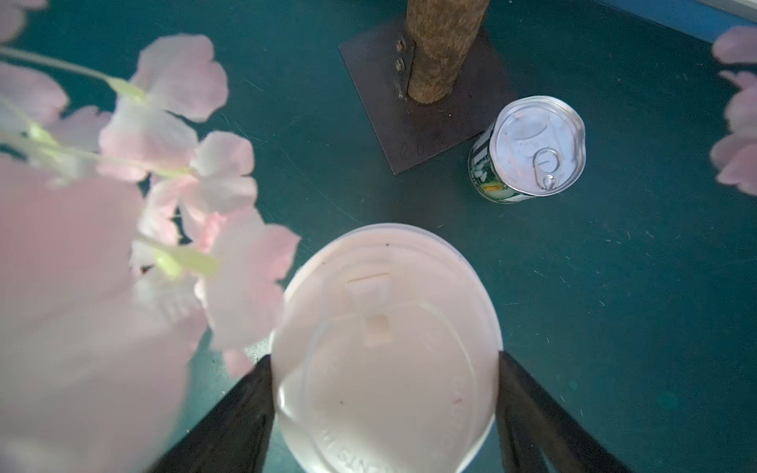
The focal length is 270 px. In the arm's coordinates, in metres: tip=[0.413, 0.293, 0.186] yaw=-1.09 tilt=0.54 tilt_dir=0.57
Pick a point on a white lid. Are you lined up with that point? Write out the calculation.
White lid: pixel (385, 348)
Where the gripper would land: (378, 379)
Error right in the image ≈ 0.003 m
Error up in the image ≈ 0.014 m
Image right, in the arm's axes = (cos(yaw), sin(yaw)) = (cos(-1.09), sin(-1.09)) = (0.462, -0.887)
Image up, in the arm's axes = (-sin(yaw), cos(yaw)) = (0.887, 0.462)
Move = error right * image right + error up * image up = 0.003 * (0.462, -0.887) + 0.014 * (0.887, 0.462) = (0.014, 0.004) m
Goal = tip + move = (0.413, 0.293) + (0.014, 0.004) = (0.427, 0.297) m
Distance to move = sqrt(0.014^2 + 0.004^2) = 0.015 m
Lined up (within 0.02 m)? 0.015 < 0.02, so yes
